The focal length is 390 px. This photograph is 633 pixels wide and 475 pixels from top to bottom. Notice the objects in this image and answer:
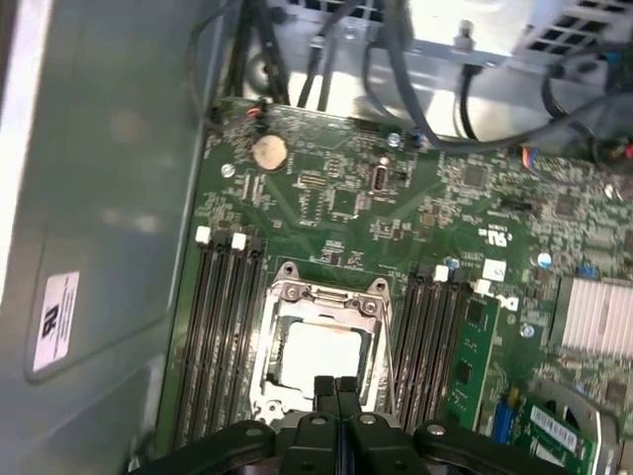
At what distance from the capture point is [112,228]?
5.91 inches

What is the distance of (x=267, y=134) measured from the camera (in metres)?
0.234

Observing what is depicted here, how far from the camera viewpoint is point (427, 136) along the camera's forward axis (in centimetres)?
21.0

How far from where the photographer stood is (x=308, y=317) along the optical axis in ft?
0.753

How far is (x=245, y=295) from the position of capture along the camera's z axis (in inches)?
9.25

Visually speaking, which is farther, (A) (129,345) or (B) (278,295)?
(B) (278,295)

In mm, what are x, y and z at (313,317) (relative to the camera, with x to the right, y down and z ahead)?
(-1, 44, 229)

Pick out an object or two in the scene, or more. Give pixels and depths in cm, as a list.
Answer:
- cover [326,298]: 23.0 cm
- cpu [321,348]: 22.8 cm

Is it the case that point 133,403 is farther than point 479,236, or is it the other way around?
point 479,236

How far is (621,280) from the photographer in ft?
0.769

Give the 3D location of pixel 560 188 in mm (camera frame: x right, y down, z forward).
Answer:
(149, -32, 235)

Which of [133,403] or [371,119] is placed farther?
[371,119]

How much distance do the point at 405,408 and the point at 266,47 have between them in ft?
0.774

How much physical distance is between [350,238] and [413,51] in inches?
4.25

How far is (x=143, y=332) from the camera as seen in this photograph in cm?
20.1

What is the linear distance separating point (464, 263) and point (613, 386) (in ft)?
0.388

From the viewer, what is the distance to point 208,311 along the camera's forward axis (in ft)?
0.772

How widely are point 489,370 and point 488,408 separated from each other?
2.3 cm
